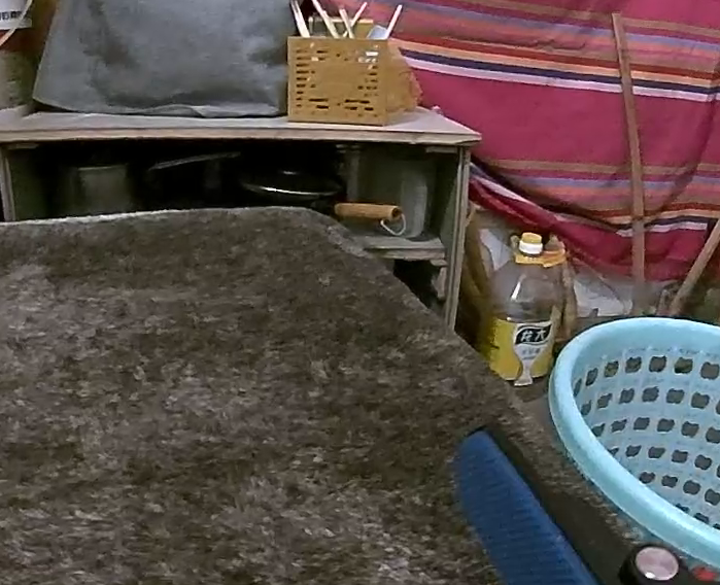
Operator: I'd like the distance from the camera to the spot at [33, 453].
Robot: Approximately 268 millimetres.
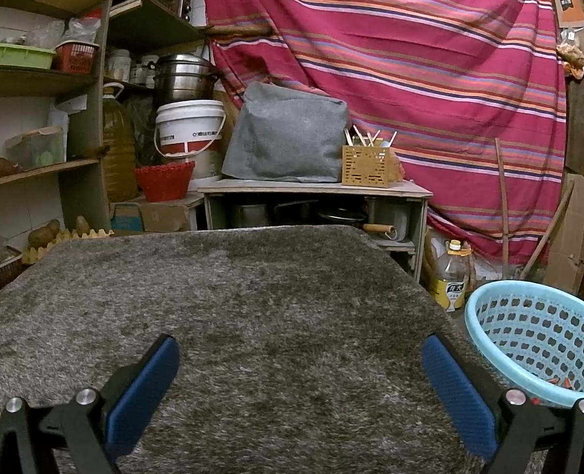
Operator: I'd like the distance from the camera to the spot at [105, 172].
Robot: Approximately 911 millimetres.
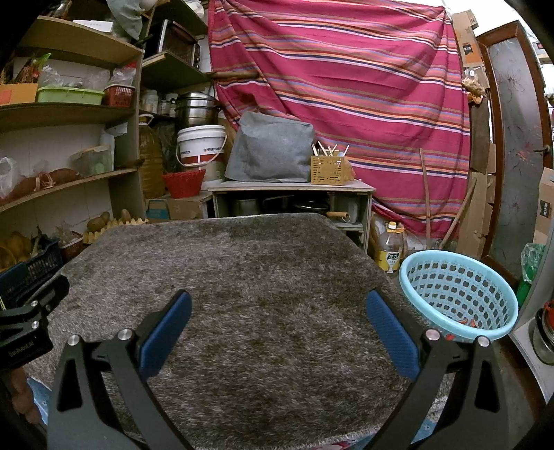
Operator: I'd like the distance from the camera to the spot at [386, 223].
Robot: Approximately 1320 millimetres.
